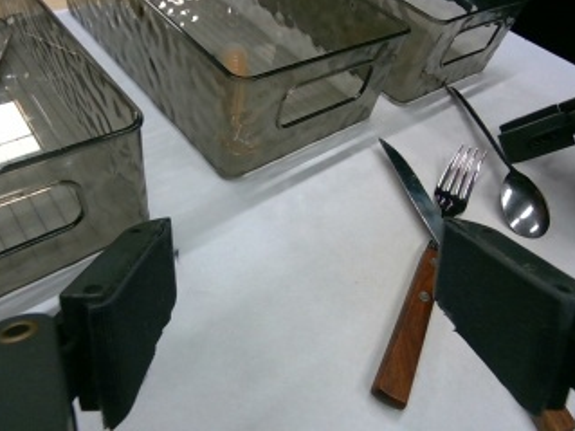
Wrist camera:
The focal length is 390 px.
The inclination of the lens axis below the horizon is 50 degrees.
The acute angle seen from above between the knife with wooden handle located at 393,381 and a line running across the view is 62 degrees.
